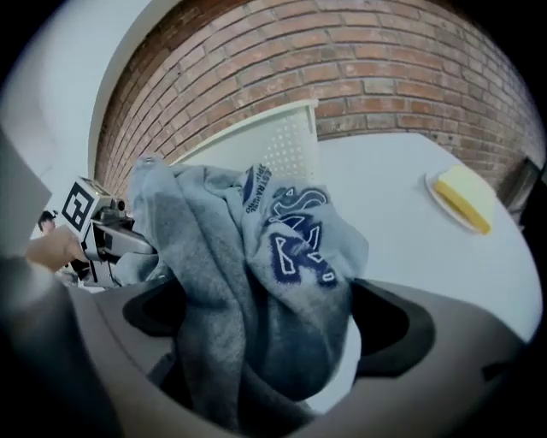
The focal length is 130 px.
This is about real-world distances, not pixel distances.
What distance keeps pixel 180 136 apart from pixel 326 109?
0.589 m

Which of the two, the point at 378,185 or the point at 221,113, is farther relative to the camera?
the point at 221,113

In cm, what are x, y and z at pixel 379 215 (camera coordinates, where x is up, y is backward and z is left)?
(0.6, -19.6, -20.8)

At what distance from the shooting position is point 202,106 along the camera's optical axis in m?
0.354

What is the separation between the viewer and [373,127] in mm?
305

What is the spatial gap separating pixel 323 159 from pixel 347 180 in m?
0.109

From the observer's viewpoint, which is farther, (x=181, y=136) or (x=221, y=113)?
(x=181, y=136)

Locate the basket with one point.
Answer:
(278, 141)

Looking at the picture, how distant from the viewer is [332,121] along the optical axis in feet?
1.105

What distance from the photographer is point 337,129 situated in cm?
35.0

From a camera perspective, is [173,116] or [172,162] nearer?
[173,116]

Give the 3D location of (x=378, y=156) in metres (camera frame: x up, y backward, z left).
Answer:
(0.172, -0.272, -0.303)

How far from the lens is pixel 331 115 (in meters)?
0.323

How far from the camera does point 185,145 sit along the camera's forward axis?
484 millimetres

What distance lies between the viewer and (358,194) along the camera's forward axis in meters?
0.240

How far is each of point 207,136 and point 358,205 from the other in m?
0.574

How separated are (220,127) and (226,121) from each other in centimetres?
3.6

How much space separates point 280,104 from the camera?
0.331 metres
